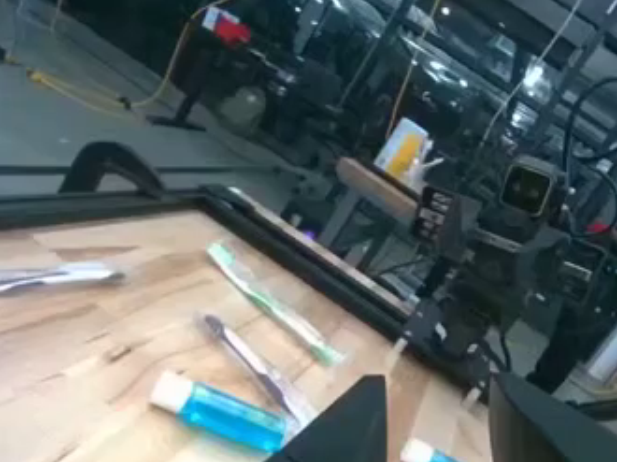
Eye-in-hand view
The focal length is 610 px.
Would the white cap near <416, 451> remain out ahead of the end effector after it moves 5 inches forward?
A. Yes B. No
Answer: A
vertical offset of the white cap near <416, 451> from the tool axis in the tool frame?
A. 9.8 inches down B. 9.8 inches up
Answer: A
